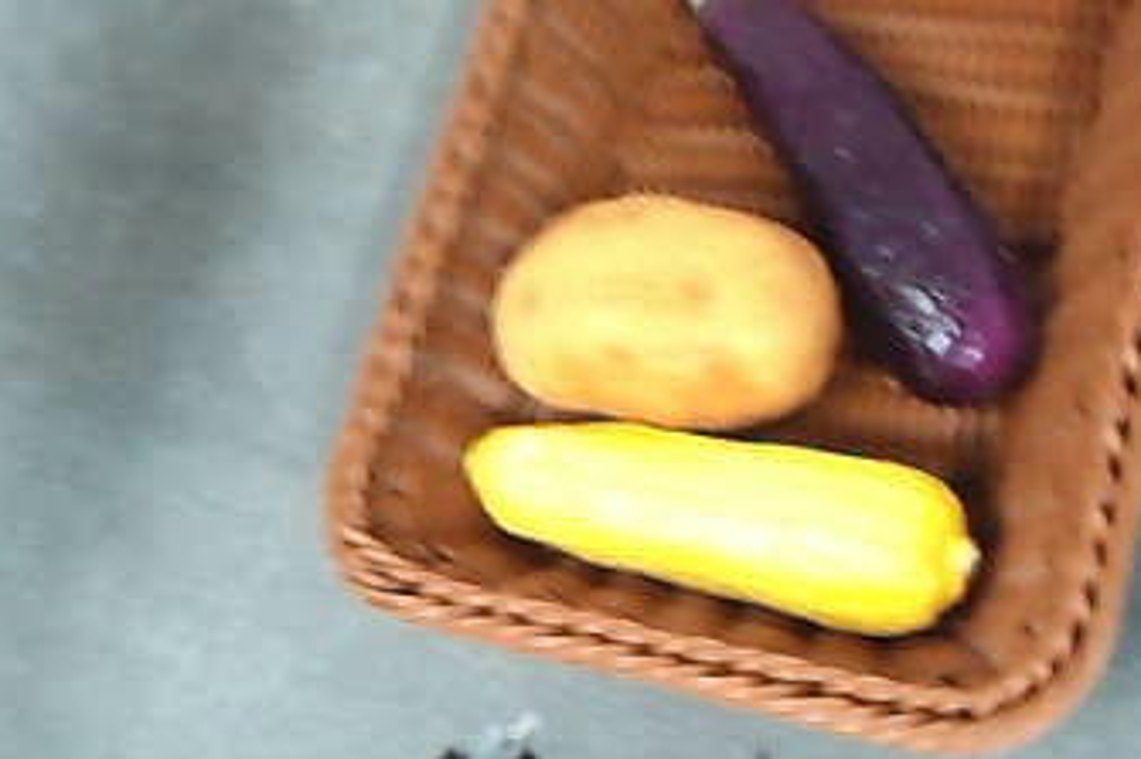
Check the length of the yellow corn cob at (856,542).

129 mm

I'm about to grab the yellow corn cob at (856,542). How wide is it?

37 mm

Can you tell how far the eggplant at (938,301) is from the camera?

378 mm

Can you tell how far the yellow corn cob at (856,542) is from the camera?

363 mm

